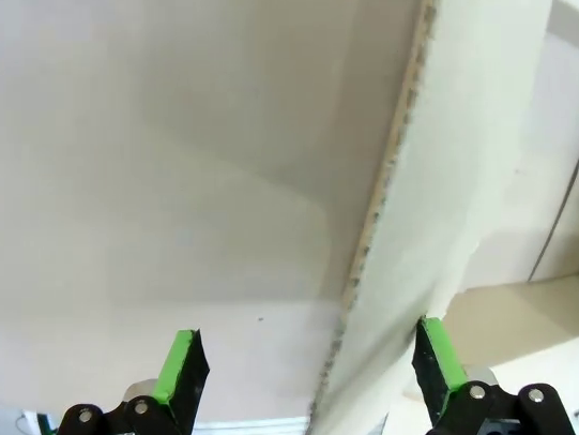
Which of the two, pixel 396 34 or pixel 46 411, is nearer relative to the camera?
pixel 396 34

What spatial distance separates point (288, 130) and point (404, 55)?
91 mm

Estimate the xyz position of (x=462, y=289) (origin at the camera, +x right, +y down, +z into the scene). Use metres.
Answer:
(0.170, 0.070, 0.351)

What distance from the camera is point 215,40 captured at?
0.666ft

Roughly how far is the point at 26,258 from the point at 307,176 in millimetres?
213

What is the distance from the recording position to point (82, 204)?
23.1 centimetres

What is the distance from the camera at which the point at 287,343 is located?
33.5 centimetres

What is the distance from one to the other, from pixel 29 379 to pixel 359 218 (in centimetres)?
34.1

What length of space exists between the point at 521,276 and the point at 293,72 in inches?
12.98

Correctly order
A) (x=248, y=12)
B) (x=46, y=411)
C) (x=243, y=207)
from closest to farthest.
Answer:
(x=248, y=12) → (x=243, y=207) → (x=46, y=411)

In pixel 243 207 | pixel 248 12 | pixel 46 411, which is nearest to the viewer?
pixel 248 12

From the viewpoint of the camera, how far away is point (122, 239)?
0.819ft

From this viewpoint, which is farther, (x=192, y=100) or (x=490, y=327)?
(x=490, y=327)

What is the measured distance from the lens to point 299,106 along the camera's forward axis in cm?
23.3

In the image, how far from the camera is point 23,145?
20.2 centimetres

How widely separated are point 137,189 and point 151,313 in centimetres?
10.6

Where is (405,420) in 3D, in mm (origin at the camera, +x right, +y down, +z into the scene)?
(87, 151, 255)

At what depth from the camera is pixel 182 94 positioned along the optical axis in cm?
21.4

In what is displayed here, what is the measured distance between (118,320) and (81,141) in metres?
0.147

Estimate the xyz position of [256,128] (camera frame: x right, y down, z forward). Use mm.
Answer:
(-20, -55, 234)

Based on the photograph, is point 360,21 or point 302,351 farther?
point 302,351

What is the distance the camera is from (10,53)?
17.3cm

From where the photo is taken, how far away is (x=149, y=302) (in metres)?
0.280
